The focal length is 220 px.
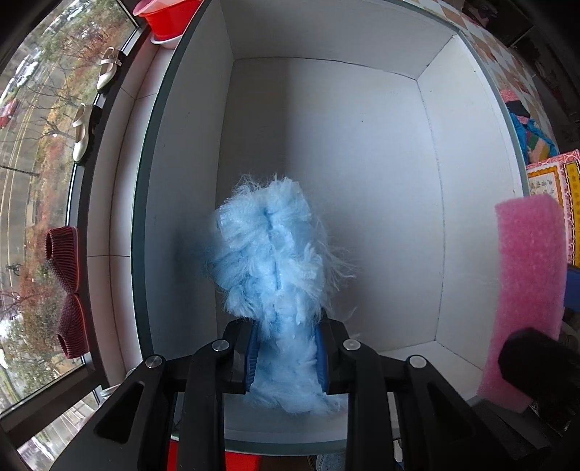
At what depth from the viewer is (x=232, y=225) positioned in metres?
0.088

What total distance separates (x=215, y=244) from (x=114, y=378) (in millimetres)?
1073

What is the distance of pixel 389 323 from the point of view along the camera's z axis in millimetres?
164

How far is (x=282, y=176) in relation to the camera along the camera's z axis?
160mm

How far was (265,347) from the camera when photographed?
9.4cm

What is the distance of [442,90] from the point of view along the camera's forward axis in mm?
122

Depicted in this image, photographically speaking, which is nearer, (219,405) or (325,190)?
(219,405)

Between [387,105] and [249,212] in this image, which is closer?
[249,212]

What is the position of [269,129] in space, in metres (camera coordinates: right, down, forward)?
(-0.012, -0.094, 0.160)

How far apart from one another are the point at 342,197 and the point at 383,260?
59mm

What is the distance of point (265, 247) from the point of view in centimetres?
9.0

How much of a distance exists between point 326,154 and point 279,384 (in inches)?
6.23

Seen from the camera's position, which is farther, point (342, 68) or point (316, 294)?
point (342, 68)

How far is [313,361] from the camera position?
0.093 metres

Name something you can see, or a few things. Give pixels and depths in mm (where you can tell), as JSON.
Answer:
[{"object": "white open box", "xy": [362, 144], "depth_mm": 160}, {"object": "pink foam block", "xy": [525, 290]}]

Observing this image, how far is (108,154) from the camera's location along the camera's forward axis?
25.10 inches

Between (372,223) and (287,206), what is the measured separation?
98mm

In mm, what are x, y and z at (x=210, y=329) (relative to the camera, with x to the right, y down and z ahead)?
(-55, 61, 150)
